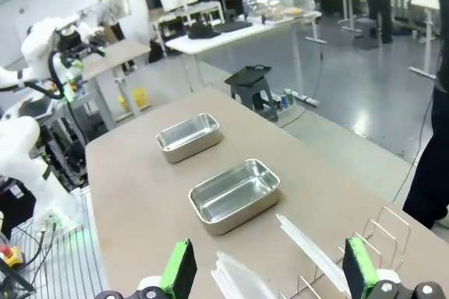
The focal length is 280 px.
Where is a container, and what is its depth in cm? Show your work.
Location: (238, 194)
Edge pixels: (198, 215), (276, 176)
Apparent size = √((276 − 198)² + (215 − 176)²) = 87 px
True size ≈ 19.3 cm
Depth = focal length × true size / apparent size = 280 × 19.3 / 87 = 62.1 cm
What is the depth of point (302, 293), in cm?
44.6
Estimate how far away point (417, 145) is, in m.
1.95
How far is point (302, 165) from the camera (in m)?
0.70
